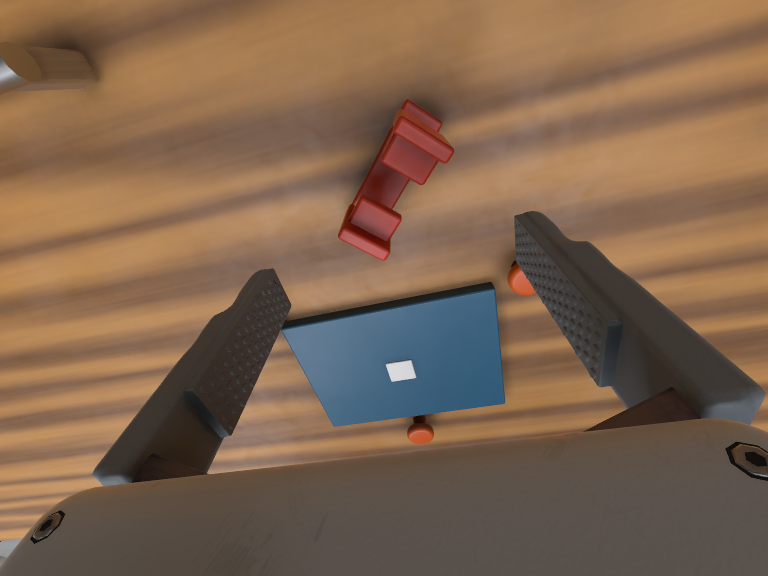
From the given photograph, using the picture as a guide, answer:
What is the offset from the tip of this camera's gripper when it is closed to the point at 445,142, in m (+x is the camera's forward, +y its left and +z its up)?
(0.007, -0.025, 0.057)

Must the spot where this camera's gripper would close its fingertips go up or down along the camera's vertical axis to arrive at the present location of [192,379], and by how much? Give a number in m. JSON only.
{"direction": "down", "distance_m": 0.036}

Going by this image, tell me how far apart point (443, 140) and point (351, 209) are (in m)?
0.07

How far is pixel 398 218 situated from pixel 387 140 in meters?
0.06

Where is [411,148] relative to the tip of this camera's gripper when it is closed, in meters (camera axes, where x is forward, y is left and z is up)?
(0.015, -0.010, 0.058)

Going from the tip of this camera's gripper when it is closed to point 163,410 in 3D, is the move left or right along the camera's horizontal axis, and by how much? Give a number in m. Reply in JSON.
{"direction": "left", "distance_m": 0.060}

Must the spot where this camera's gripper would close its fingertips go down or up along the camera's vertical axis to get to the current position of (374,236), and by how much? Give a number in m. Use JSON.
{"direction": "up", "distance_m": 0.019}

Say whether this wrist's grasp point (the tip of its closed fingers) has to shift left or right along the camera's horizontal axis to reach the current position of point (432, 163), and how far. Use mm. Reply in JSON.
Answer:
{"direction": "right", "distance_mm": 20}

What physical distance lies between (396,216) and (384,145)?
5.4 centimetres

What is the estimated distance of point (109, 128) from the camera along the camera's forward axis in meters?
0.21

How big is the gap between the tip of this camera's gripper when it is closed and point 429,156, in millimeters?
60

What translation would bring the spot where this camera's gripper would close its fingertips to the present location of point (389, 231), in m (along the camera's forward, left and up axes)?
(0.039, 0.001, 0.021)

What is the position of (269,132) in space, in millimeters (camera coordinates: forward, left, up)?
(207, 72, 98)

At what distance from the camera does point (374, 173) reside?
0.21 m

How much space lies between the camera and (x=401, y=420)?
1.186 ft

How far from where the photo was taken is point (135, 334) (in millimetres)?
303

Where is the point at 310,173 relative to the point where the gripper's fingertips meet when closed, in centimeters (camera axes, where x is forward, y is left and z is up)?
(7.4, 5.3, 6.6)

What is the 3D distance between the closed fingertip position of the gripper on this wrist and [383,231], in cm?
4.4

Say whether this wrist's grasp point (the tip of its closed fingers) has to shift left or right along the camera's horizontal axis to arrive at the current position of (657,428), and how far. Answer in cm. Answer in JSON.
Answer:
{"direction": "right", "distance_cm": 3.1}

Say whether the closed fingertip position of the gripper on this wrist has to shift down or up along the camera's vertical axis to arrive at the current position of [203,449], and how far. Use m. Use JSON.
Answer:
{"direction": "down", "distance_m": 0.056}
